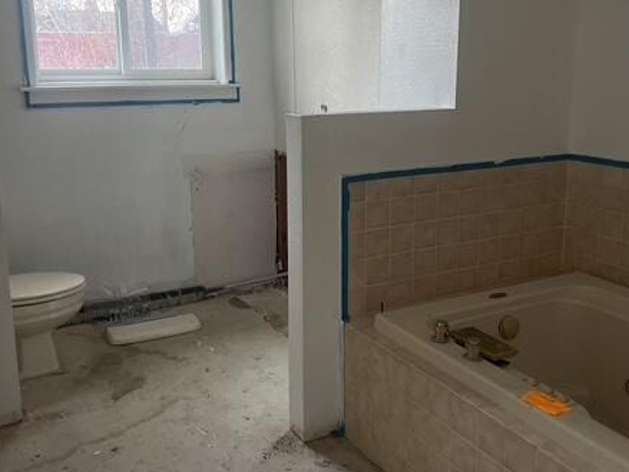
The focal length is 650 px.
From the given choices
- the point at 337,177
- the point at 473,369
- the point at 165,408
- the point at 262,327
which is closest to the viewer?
the point at 473,369

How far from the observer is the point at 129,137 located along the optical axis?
3063mm

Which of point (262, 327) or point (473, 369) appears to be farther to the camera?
point (262, 327)

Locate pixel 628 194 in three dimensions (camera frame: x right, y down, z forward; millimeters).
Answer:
(1061, -140, 2129)

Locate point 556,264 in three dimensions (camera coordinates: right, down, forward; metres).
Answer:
(0.92, 0.11, 2.41)

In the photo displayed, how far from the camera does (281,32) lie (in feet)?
10.5

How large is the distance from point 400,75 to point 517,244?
0.74 metres

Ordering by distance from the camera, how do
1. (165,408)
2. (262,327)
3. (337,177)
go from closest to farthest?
(337,177) < (165,408) < (262,327)

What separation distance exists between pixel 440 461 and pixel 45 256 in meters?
2.11

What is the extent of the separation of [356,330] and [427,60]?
93 cm

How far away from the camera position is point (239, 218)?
3426 mm

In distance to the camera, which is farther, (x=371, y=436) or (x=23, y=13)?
(x=23, y=13)

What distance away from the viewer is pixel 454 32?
2.01m

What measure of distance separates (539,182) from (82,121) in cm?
200

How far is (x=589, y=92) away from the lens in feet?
7.30

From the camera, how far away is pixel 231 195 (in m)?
3.37

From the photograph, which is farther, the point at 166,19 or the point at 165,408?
the point at 166,19

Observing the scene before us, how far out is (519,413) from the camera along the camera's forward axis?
4.81 feet

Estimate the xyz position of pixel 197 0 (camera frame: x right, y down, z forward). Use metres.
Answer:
(-0.58, -1.17, 3.16)

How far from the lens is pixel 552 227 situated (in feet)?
7.75

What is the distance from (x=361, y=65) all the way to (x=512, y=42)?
641 millimetres

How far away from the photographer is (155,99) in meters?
3.07

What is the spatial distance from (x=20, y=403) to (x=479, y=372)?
158cm
